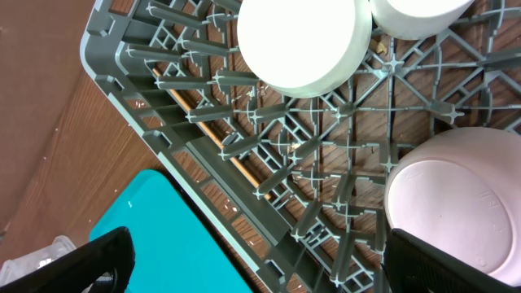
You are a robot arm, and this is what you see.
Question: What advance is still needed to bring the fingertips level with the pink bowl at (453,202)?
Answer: I'd say 7.5 centimeters.

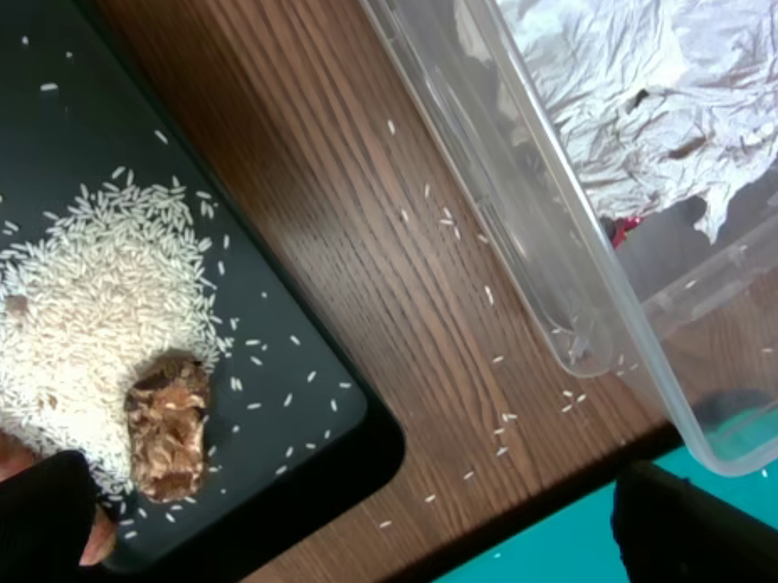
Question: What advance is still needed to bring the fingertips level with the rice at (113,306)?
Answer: I'd say 14.5 centimeters.

